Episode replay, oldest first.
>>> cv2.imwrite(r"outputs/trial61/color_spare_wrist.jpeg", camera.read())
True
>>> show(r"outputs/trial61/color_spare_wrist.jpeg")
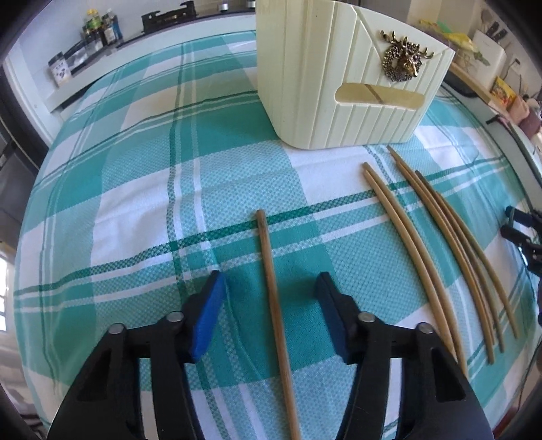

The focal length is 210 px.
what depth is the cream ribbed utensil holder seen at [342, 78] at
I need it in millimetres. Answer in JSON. {"estimate_mm": 103}
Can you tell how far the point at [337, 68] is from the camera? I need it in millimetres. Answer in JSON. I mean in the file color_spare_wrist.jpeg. {"estimate_mm": 97}
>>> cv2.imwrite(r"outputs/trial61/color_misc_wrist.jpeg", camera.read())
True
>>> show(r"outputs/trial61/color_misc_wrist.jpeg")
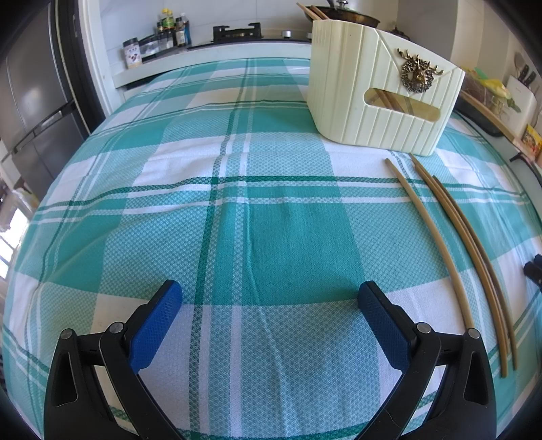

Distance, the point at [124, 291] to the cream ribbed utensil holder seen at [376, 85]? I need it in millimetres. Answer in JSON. {"estimate_mm": 245}
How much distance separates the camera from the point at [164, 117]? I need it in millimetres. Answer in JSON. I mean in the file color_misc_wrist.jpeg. {"estimate_mm": 238}
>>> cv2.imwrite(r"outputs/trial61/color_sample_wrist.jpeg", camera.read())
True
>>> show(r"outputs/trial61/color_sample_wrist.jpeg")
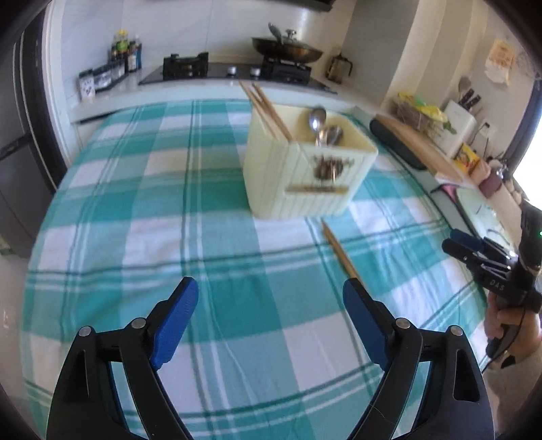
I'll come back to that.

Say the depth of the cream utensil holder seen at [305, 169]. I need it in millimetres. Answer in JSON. {"estimate_mm": 229}
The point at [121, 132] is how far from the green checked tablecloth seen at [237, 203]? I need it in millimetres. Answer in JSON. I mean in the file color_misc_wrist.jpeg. {"estimate_mm": 241}
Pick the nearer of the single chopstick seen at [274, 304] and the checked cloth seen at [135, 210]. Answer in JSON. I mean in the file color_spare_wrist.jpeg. {"estimate": "single chopstick"}
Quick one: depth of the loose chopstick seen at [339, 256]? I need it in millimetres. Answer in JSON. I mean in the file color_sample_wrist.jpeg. {"estimate_mm": 271}
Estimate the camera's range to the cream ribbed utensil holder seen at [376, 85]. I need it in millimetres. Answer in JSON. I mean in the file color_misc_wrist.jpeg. {"estimate_mm": 132}
